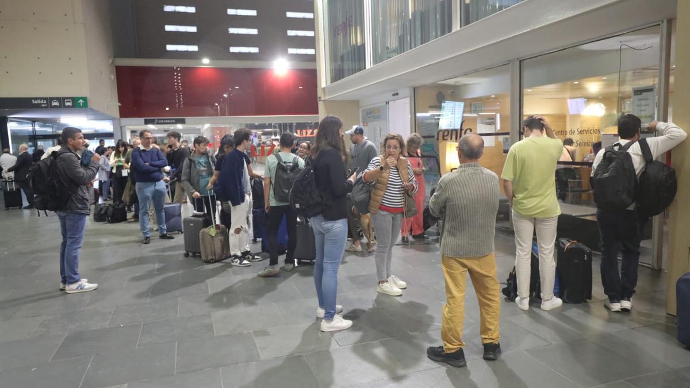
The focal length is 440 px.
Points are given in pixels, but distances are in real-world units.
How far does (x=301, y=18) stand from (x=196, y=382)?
25.4 metres

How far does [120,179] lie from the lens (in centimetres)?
948

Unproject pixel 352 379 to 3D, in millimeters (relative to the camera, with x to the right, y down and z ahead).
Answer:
(48, 1247, 2971)

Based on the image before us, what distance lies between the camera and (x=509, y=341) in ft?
11.3

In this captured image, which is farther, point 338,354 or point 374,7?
point 374,7

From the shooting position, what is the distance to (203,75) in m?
18.1

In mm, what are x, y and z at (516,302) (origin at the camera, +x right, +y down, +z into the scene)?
(1641, 1039, 4219)

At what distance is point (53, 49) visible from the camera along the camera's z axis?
1253 centimetres

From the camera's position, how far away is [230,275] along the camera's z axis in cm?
546

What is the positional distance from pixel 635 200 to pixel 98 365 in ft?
14.7

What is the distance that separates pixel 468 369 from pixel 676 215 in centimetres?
230

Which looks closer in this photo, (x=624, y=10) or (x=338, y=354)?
(x=338, y=354)

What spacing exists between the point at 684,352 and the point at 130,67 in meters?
19.0

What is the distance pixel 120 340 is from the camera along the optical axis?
3705 mm

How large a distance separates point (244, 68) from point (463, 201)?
17345 mm

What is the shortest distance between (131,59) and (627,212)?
18198 mm

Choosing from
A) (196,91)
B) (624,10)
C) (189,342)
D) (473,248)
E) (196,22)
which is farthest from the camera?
(196,22)

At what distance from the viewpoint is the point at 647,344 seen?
3320 mm

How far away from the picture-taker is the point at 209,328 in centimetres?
389

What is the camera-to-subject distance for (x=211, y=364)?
3229 mm

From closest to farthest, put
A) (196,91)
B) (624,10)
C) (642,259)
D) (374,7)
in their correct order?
(624,10) → (642,259) → (374,7) → (196,91)

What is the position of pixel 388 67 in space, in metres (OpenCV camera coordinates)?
(0.85, -2.48, 8.64)

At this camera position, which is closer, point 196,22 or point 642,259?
point 642,259
